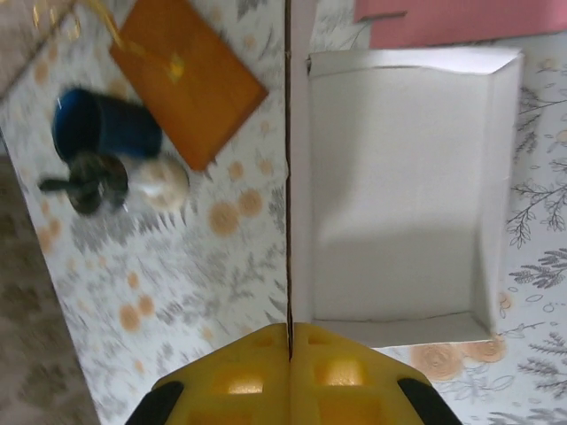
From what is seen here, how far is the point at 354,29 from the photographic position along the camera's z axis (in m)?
0.314

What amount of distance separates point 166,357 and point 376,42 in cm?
43.6

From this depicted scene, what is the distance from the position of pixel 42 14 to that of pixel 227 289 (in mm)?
483

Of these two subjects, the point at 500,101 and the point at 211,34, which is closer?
the point at 500,101

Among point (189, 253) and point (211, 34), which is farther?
point (189, 253)

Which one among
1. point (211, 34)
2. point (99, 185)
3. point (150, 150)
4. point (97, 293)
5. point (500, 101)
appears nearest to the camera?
point (500, 101)

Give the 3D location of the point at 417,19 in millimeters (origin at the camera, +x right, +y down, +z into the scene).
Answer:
(106, -156, 276)

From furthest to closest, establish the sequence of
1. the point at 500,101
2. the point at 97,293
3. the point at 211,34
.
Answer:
the point at 97,293, the point at 211,34, the point at 500,101

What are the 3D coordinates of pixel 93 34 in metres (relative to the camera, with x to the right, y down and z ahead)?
(-0.268, -0.248, 0.475)

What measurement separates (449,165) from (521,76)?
0.091 m

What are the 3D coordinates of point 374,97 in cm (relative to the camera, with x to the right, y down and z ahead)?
(6.0, -7.8, 23.6)

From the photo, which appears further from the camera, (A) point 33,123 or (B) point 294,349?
(A) point 33,123

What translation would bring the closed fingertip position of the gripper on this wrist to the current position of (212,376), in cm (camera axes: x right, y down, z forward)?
(-1.6, -0.4, -2.6)

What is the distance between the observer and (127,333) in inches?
18.84

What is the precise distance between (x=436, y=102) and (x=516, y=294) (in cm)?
16.4

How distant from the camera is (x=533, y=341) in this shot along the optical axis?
26.6 centimetres

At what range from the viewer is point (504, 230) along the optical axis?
0.267m

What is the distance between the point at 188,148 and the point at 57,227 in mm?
308

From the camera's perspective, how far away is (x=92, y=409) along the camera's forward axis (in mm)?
585

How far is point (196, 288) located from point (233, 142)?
180 millimetres

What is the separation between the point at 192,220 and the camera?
41.3cm

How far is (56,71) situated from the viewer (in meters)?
0.518

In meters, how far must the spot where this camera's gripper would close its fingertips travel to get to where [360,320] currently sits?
0.197

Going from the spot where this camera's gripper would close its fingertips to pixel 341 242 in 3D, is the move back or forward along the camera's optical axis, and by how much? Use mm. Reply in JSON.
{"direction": "forward", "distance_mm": 166}

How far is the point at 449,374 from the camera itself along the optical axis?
0.295 metres

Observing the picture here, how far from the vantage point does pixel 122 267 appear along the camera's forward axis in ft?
1.557

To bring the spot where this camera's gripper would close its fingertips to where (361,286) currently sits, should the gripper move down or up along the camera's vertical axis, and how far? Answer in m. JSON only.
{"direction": "down", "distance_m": 0.022}
